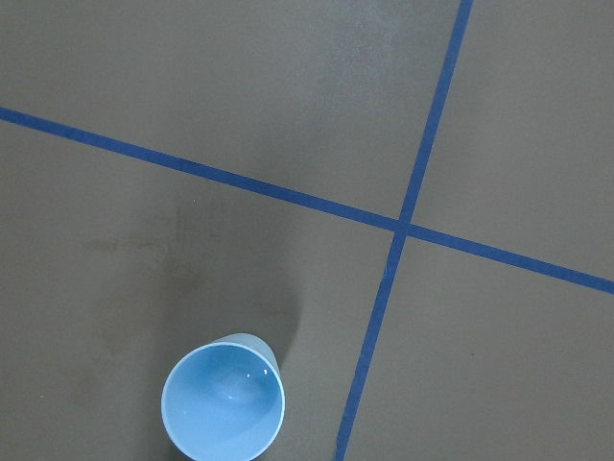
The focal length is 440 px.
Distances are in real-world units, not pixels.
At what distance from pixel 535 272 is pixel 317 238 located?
0.591 feet

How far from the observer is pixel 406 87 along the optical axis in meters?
0.362

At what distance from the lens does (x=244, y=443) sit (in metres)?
0.290

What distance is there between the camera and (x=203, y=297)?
1.173ft

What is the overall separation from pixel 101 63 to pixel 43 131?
0.072 meters

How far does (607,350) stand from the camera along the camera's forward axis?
36.0cm

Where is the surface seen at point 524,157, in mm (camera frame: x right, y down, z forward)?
(177, -59, 361)

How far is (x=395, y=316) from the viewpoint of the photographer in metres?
0.359

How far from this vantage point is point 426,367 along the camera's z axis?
35.8cm

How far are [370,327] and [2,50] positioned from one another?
376mm

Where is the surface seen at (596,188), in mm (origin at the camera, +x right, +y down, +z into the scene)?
(237, -33, 362)

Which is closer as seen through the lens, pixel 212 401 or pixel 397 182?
pixel 212 401

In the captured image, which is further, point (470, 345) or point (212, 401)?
point (470, 345)

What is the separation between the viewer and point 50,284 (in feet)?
1.168

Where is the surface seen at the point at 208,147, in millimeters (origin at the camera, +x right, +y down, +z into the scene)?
(-80, -66, 359)

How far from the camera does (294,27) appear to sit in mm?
362

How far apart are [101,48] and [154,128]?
0.259 ft

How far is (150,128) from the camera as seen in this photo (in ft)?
1.179

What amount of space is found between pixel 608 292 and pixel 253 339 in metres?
0.290

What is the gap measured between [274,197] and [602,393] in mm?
312
